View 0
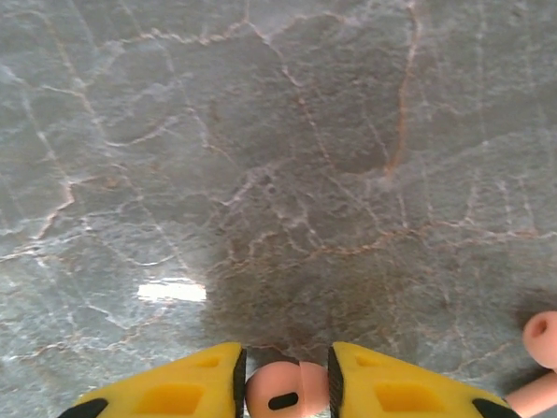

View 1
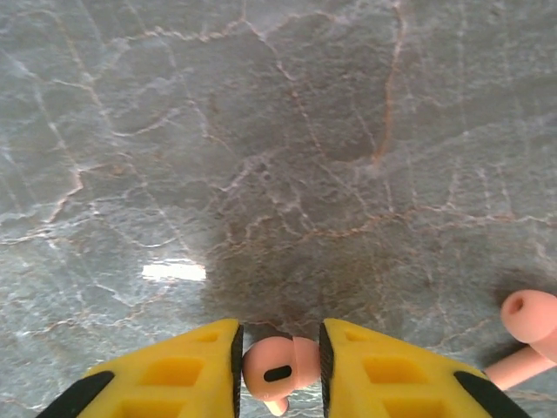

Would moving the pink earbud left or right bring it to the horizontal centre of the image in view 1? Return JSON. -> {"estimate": "left"}
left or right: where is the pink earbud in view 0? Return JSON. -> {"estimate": "right"}
